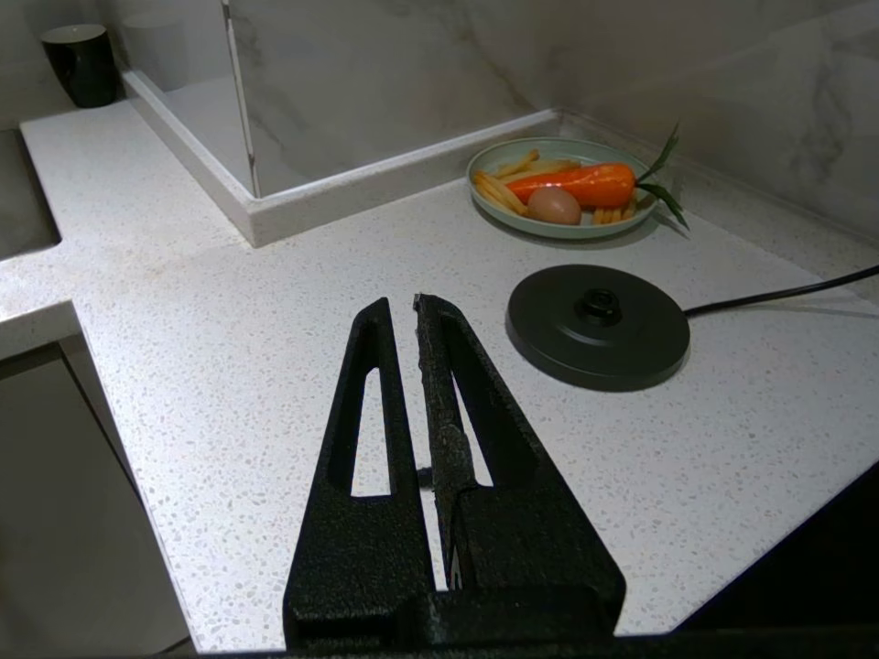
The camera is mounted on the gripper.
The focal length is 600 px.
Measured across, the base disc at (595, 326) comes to 5.4 inches.
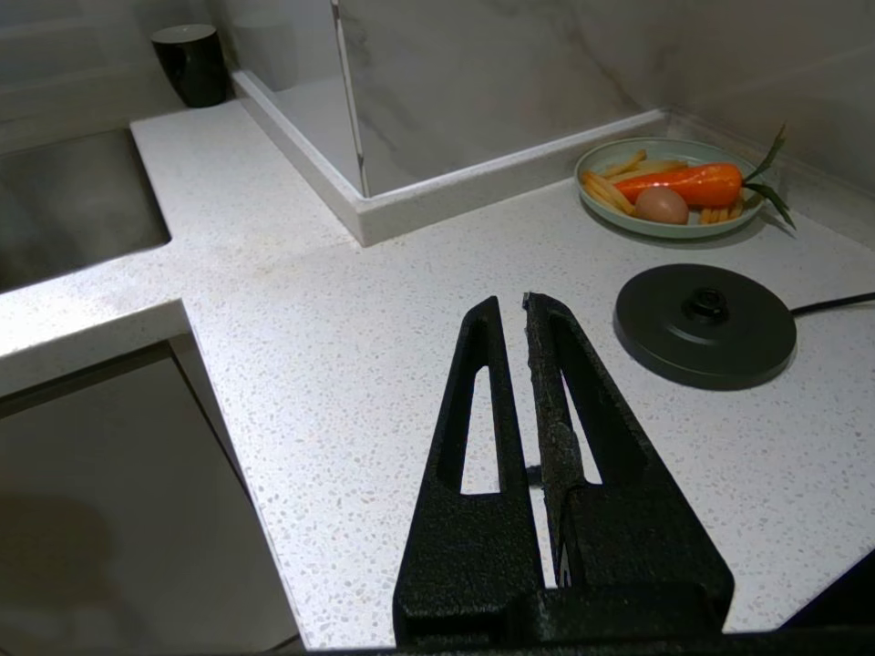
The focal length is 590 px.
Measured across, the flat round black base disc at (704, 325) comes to 5.4 inches.
